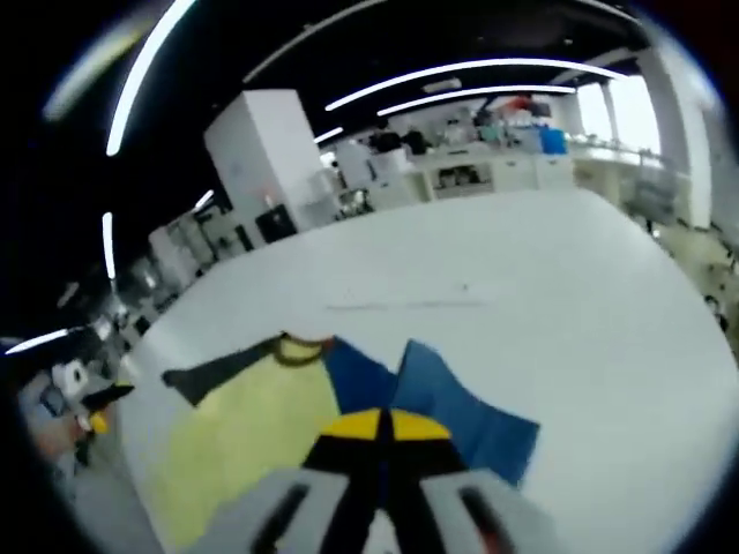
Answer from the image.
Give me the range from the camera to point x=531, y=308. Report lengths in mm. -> Approx. 290 millimeters
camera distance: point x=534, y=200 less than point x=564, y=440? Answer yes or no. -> No
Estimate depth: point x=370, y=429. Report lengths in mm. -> Approx. 89 millimeters
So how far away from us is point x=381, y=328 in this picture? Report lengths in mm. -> Approx. 368 millimeters
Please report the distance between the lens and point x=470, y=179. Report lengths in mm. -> Approx. 4077 millimeters
